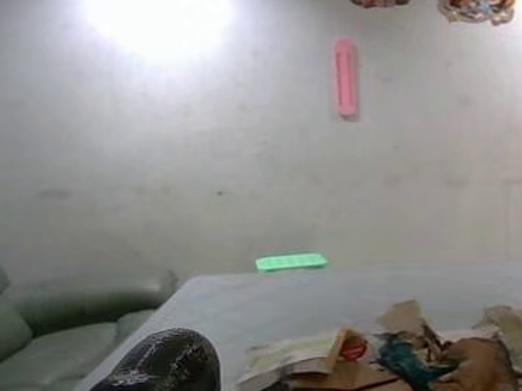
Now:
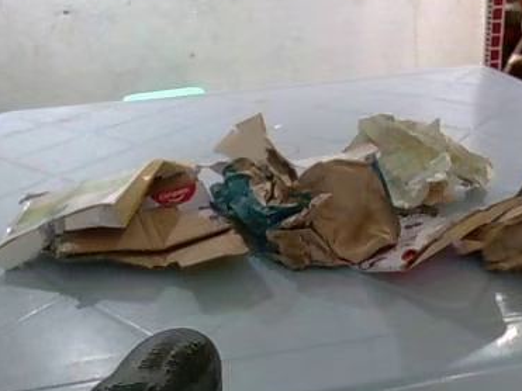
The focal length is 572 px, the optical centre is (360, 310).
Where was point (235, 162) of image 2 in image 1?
[399, 333]
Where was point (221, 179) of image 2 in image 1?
[386, 343]
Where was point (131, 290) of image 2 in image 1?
out of view
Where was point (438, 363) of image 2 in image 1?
out of view
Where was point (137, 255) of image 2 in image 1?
out of view
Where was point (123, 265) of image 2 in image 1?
out of view
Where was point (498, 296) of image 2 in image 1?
out of view
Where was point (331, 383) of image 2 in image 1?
out of view
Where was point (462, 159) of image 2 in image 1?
out of view
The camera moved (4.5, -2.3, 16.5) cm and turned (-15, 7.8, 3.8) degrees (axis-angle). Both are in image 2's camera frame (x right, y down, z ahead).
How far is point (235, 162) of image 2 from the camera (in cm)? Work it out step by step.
In image 1: (399, 333)
Lens distortion: small
Corrected for the turn = (399, 333) rotated by (15, -7.8, -3.8) degrees = (317, 181)
Shift in x = 317 - 235 = 82 px
Pixels from centre = 317 - 360 = -43 px
Depth = (focal length * move right - pixels from centre * move ahead) / shift = (572 * 4.5 - (-43) * 16.5) / 82 = (2574 - (-709.5)) / 82 = 3283.5 / 82 = 40.0 cm
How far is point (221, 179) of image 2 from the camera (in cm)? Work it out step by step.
In image 1: (386, 343)
Lens distortion: small
Corrected for the turn = (386, 343) rotated by (15, -7.8, -3.8) degrees = (304, 192)
Shift in x = 304 - 221 = 83 px
Pixels from centre = 304 - 360 = -56 px
Depth = (focal length * move right - pixels from centre * move ahead) / shift = (572 * 4.5 - (-56) * 16.5) / 83 = (2574 - (-924)) / 83 = 3498 / 83 = 42.1 cm
